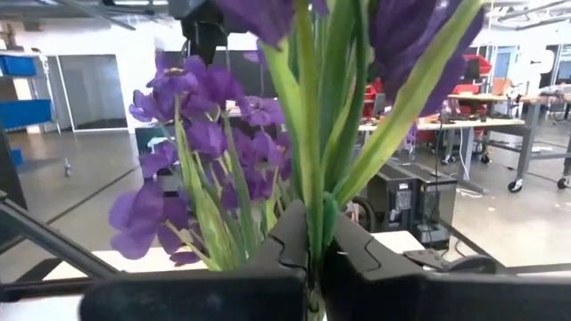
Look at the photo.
Operator: please estimate depth for pixel x=306, y=260
Use a full sentence.
Robot: Pixel x=306, y=260 is at a depth of 6.4 cm.
Operator: Looking at this photo, what's the depth of pixel x=423, y=86? Use a full sentence.
Robot: Along the camera's viewing axis, pixel x=423, y=86 is 7.8 cm out.
Operator: Depth estimate for pixel x=343, y=183, please. Use a full sentence.
Robot: As far as I can tell, pixel x=343, y=183 is 8.5 cm from the camera.
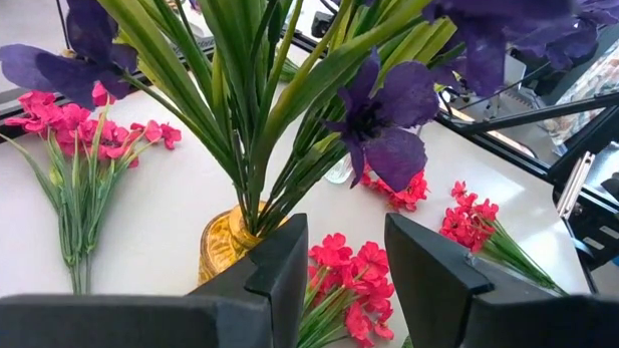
Operator: please estimate depth for pixel x=445, y=126
Use a full sentence.
Robot: Pixel x=445, y=126 is at a depth of 74.6 cm.
Operator: Looking at this photo, what's the depth of pixel x=104, y=224? Use a full sentence.
Robot: Along the camera's viewing axis, pixel x=104, y=224 is 29.3 cm out.
Operator: Depth estimate for pixel x=22, y=17, please. Use a full sentence.
Robot: As far as I can tell, pixel x=22, y=17 is 194.8 cm from the camera.
